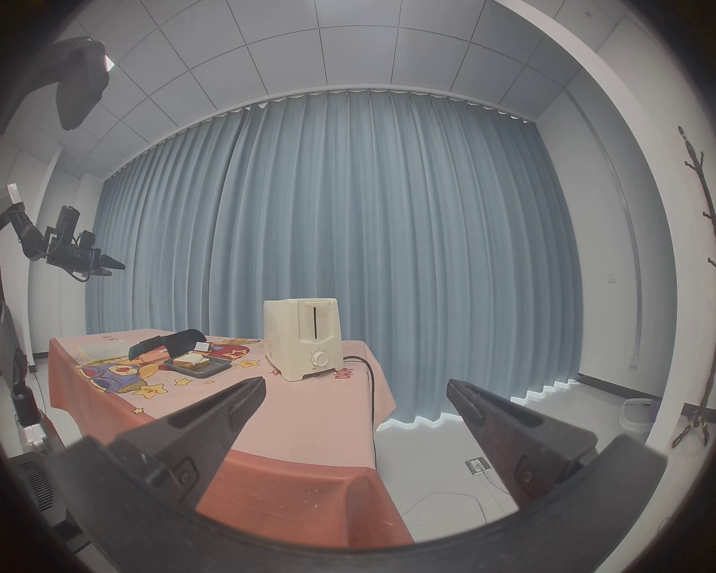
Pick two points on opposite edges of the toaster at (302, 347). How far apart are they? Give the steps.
Actual size: about 15.1 cm
Edge pixels: (299, 298), (305, 375)
Apparent size = sqrt((305 - 299)^2 + (375 - 298)^2) = 77 px
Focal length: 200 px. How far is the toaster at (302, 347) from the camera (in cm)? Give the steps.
Distance from the camera = focal length * actual size / apparent size = 200 * 15.1 / 77 = 39.2 cm
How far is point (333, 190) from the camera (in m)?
1.290
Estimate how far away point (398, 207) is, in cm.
127.1
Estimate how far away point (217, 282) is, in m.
1.229
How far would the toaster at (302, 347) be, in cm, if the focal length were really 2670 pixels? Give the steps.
Distance from the camera = focal length * actual size / apparent size = 2670 * 15.1 / 77 = 523.6 cm
